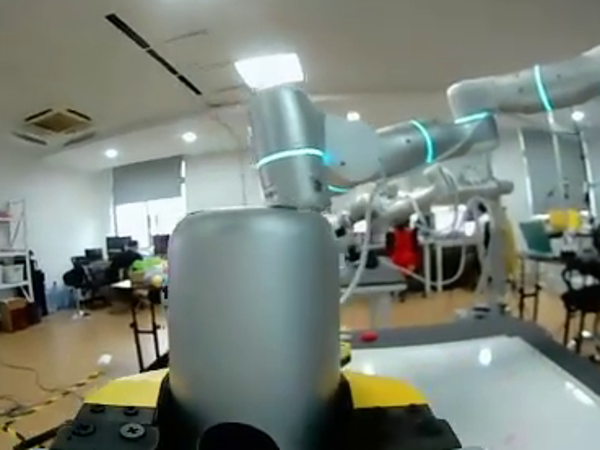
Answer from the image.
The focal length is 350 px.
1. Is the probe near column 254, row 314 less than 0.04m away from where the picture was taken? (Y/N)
N
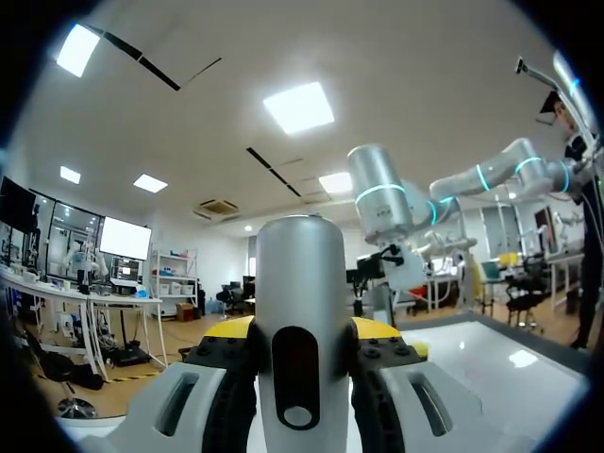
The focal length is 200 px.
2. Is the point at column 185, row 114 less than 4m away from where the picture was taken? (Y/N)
Y
